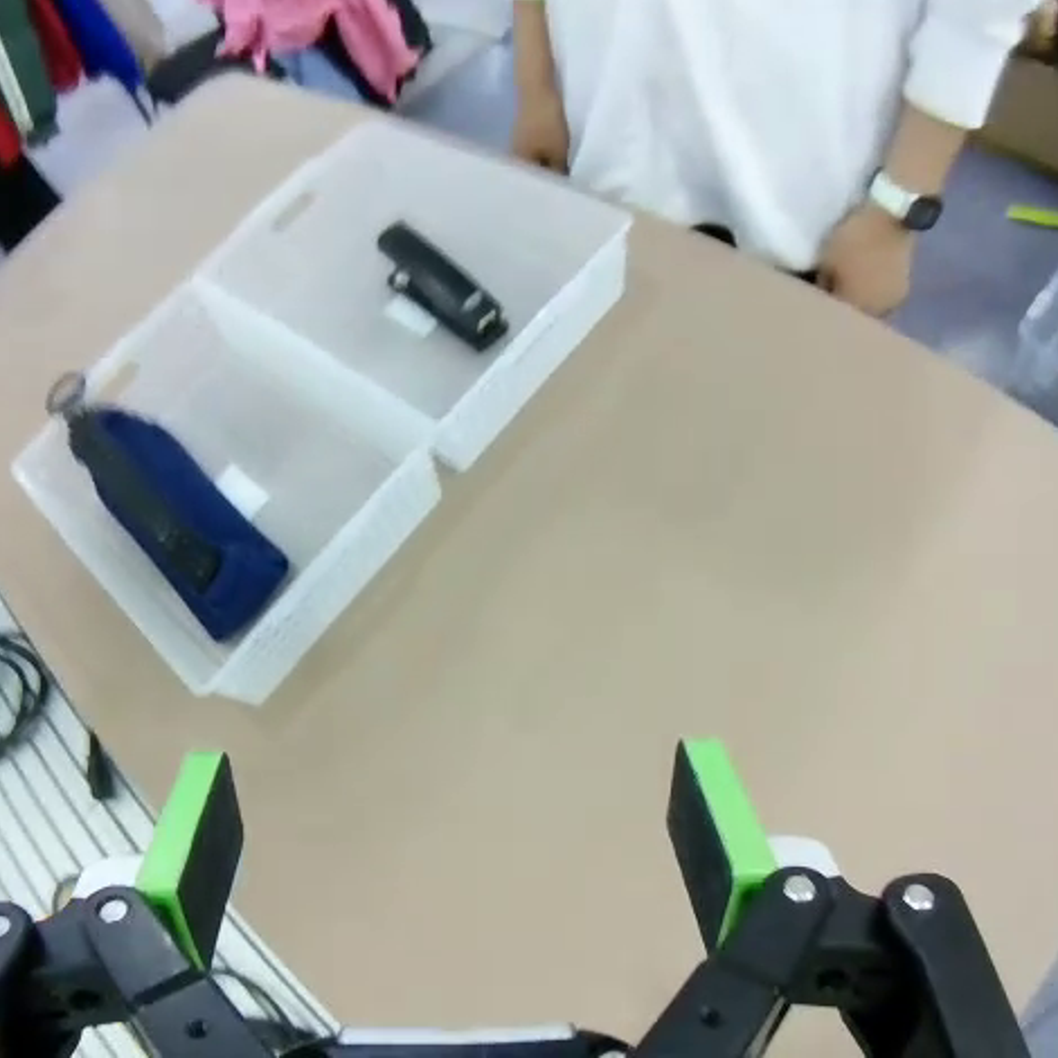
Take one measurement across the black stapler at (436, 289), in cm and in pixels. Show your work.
True span ≈ 4.1 cm
Opposite edges: (423, 306), (458, 265)
Span in pixels = √((458 − 423)² + (306 − 265)²) = 54 px
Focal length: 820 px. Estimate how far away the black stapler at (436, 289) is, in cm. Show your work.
Distance = focal length × true span ÷ span in pixels = 820 × 4.1 ÷ 54 = 62.3 cm
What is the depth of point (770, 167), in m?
0.598
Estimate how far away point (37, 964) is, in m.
0.086
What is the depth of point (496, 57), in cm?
231.7
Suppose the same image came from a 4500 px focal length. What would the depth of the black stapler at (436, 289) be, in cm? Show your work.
Distance = focal length × true span ÷ span in pixels = 4500 × 4.1 ÷ 54 = 341.7 cm
